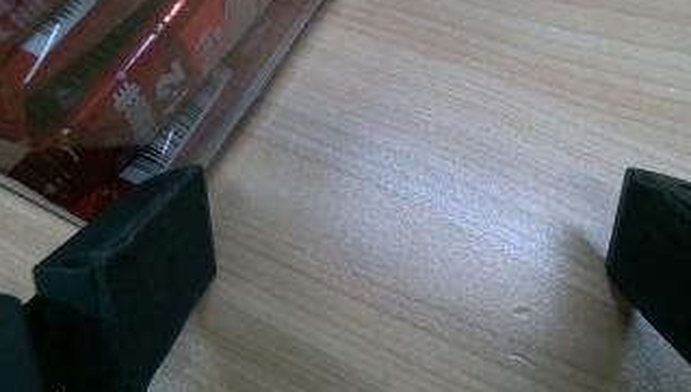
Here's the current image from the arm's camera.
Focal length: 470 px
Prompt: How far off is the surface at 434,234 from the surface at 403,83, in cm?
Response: 4.0

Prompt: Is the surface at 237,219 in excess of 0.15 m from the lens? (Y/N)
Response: N

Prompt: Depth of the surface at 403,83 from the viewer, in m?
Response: 0.116

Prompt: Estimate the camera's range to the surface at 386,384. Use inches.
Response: 3.5

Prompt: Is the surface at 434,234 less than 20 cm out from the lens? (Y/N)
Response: Y

